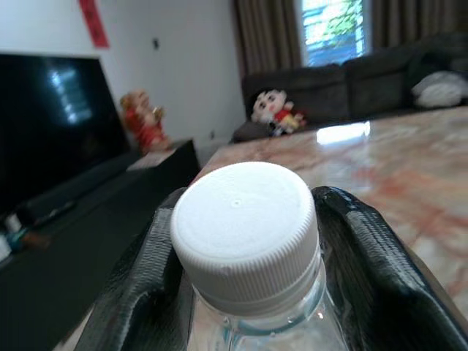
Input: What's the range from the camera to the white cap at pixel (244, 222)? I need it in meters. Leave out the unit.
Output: 0.06
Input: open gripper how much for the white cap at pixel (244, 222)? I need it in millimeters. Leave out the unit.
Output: 32
